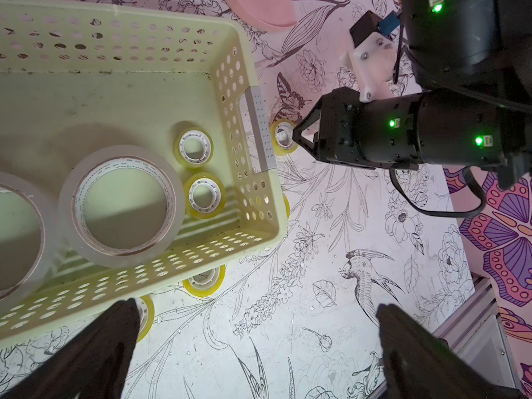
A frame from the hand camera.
the pale yellow-green storage box @ column 39, row 82 distance from fingertips: 28.6 cm.
the small yellow roll @ column 202, row 181 distance from fingertips: 20.6 cm.
